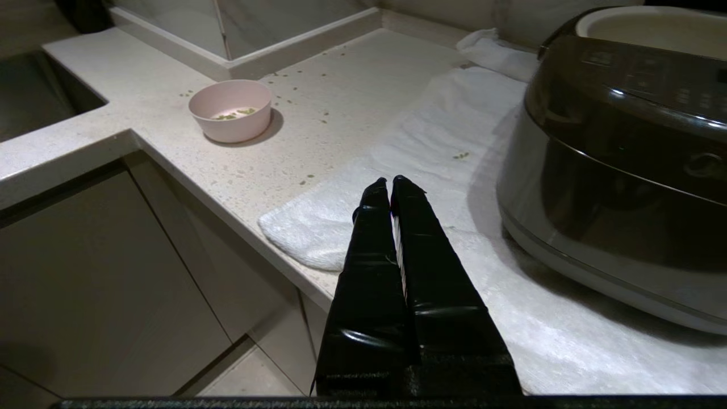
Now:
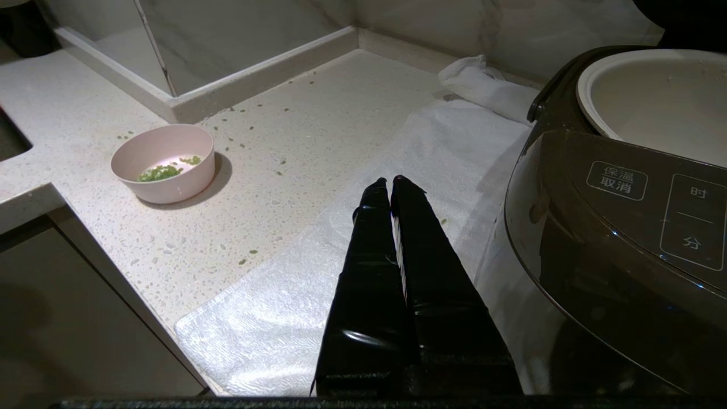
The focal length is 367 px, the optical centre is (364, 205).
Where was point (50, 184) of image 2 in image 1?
[130, 129]
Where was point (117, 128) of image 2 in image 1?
[178, 88]
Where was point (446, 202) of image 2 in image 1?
[467, 141]
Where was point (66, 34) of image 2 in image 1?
[121, 12]
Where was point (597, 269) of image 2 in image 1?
[587, 108]
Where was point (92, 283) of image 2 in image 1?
[151, 226]
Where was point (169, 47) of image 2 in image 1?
[229, 15]
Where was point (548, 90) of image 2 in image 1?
[552, 37]
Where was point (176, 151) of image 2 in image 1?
[236, 103]
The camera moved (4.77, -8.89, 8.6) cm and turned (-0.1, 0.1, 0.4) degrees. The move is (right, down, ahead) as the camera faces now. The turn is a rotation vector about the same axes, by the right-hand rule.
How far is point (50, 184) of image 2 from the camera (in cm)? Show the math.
Match in image 1: (130, 129)
Lens distortion: small
Corrected for the turn = (130, 129) rotated by (0.1, -0.1, -0.4) degrees = (128, 130)
Parallax in x = 128 − 50 = 78 px
Pixels from centre = 128 − 364 = -236 px
Depth = (focal length × move right − pixels from centre × move ahead) ÷ parallax = (367 × 4.77 − (-236) × 8.6) ÷ 78 = (1750.59 − (-2029.6)) ÷ 78 = 3780.19 ÷ 78 = 48.5 cm
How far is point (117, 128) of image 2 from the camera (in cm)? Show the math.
Match in image 1: (178, 88)
Lens distortion: small
Corrected for the turn = (178, 88) rotated by (0.1, -0.1, -0.4) degrees = (176, 88)
Parallax in x = 176 − 117 = 59 px
Pixels from centre = 176 − 364 = -188 px
Depth = (focal length × move right − pixels from centre × move ahead) ÷ parallax = (367 × 4.77 − (-188) × 8.6) ÷ 59 = (1750.59 − (-1616.8)) ÷ 59 = 3367.39 ÷ 59 = 57.1 cm
